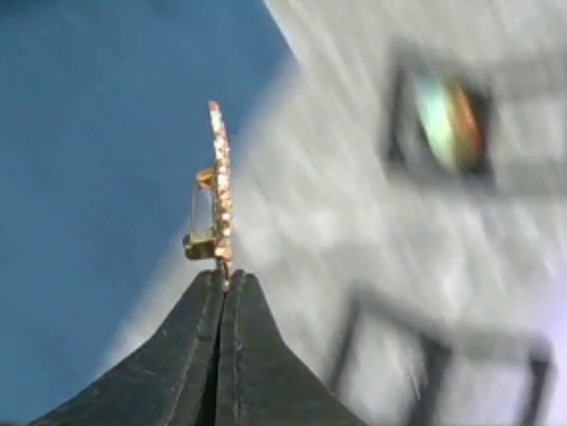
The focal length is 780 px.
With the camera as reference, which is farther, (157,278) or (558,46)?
(558,46)

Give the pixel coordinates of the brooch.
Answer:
(213, 189)

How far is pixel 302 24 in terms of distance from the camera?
414 mm

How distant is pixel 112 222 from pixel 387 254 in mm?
168

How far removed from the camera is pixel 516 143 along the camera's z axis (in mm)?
512

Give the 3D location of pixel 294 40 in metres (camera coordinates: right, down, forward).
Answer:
(0.005, -0.091, 0.410)

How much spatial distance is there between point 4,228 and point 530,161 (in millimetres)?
347

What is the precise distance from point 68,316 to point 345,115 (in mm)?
187

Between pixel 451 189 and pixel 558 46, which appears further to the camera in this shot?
pixel 558 46

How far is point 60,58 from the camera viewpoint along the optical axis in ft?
1.090

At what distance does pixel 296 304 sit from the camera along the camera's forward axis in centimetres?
40.5

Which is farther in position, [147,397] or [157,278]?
[157,278]

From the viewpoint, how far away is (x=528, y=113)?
521 mm

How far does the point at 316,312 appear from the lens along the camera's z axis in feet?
1.353

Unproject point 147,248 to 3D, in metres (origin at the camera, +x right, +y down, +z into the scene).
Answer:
(-0.062, 0.016, 0.355)

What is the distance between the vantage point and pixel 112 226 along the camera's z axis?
1.130 feet

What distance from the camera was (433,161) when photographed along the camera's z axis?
18.18 inches

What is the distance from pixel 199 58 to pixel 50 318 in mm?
139
